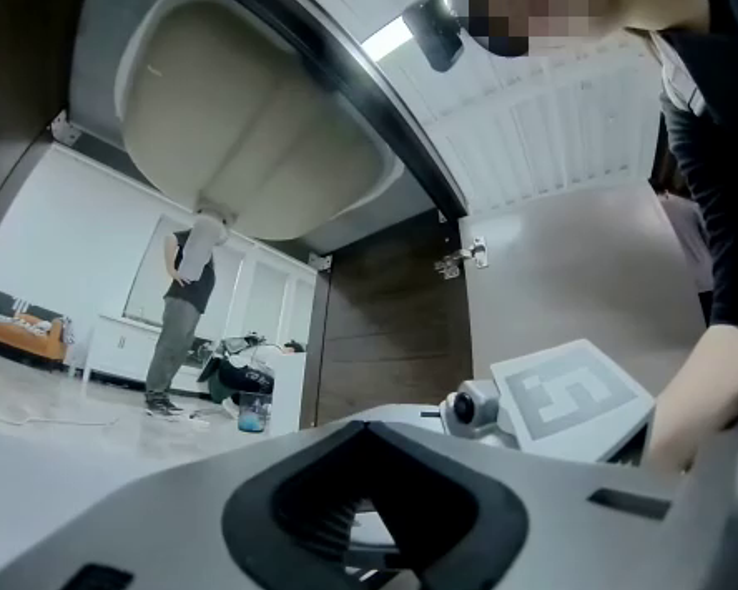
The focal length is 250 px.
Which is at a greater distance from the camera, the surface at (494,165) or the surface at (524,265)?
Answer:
The surface at (494,165)
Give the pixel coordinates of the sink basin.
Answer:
(255,127)
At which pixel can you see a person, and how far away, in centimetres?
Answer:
(190,311), 162.0cm
